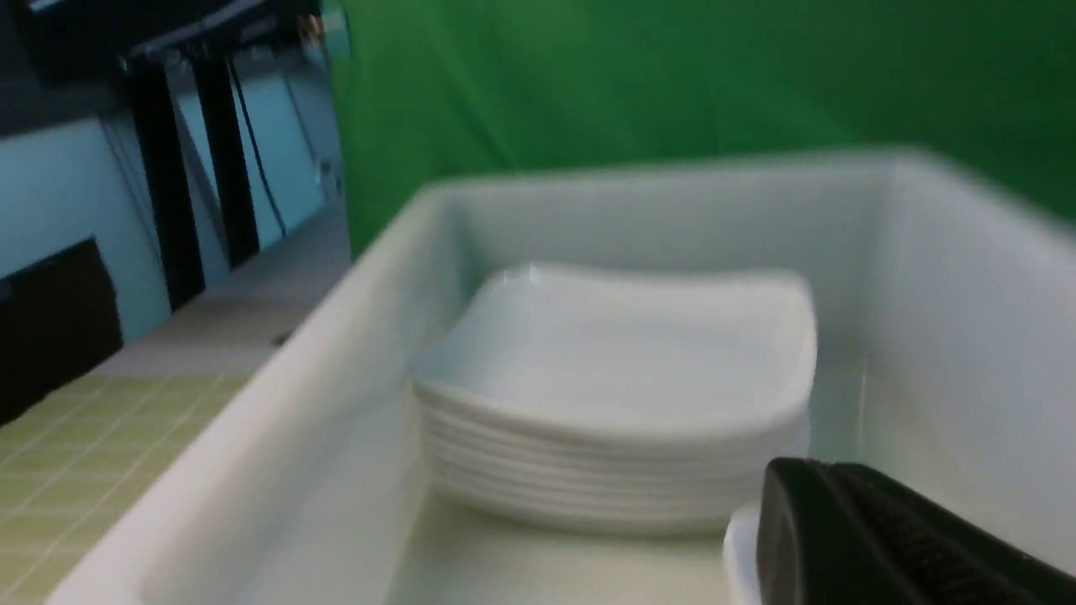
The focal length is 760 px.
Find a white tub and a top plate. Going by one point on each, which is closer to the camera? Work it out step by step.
White tub: at (292, 515), depth ~ 30.4 cm
Top plate: at (588, 354), depth ~ 50.8 cm
Depths: 30.4 < 50.8
Closer to the camera: white tub
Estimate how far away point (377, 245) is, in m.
0.485
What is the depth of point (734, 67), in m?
0.600
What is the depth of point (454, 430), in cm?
42.1
